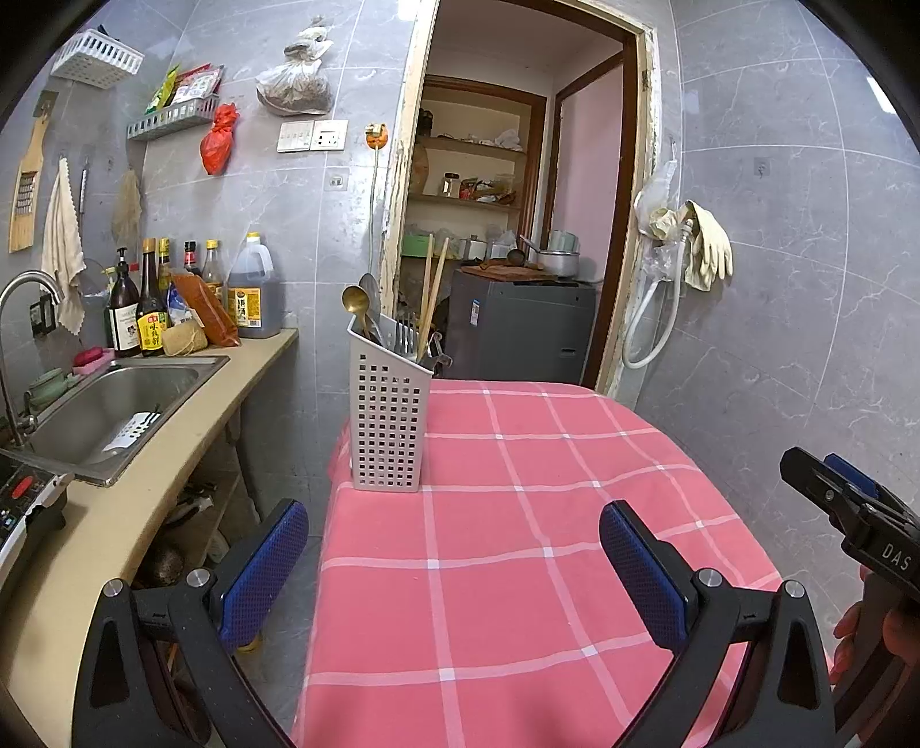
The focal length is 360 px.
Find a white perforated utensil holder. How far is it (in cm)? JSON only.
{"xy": [390, 422], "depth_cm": 32.4}
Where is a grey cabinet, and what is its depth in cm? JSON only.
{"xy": [517, 334], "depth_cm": 135.0}
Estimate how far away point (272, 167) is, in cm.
64.5
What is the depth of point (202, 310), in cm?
58.8
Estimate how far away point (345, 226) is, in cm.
75.8
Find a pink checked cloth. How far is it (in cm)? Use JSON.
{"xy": [517, 547], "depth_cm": 30.1}
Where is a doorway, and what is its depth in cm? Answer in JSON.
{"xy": [585, 172], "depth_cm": 139.2}
